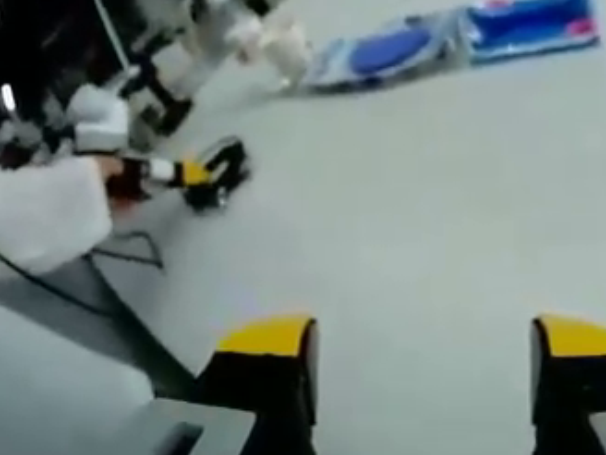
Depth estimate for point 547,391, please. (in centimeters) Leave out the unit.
7.1
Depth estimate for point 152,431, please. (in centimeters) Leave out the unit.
6.7
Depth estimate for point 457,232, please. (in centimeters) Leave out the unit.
24.0
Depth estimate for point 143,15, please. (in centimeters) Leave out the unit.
450.0
